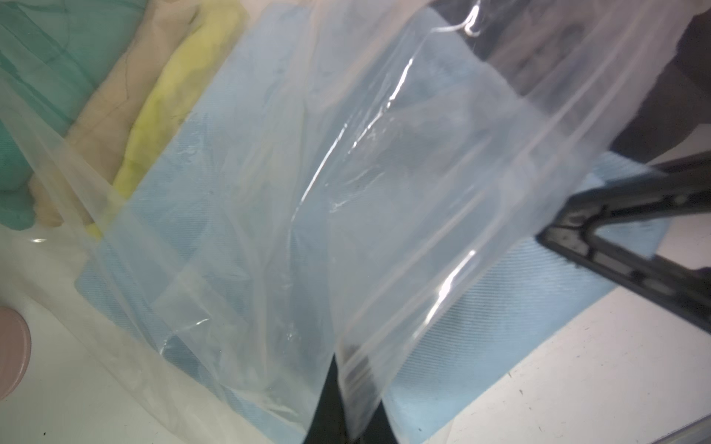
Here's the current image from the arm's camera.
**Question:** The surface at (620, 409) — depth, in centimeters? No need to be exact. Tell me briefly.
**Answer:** It's about 21 cm away.

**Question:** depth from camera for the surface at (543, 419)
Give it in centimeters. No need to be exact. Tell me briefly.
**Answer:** That's 21 cm.

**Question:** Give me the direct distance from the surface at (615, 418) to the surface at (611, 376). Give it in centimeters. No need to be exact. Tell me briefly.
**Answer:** The distance is about 3 cm.

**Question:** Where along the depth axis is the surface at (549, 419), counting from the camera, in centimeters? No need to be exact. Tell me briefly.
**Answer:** The depth is 21 cm.

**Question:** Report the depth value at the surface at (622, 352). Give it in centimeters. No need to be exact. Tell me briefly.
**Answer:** It's about 22 cm away.

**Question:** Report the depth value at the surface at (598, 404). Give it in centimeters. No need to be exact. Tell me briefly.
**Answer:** 21 cm from the camera.

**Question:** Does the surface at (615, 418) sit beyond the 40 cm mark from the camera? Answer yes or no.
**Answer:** no

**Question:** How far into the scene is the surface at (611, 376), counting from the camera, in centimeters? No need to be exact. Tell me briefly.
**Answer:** Approximately 22 cm.

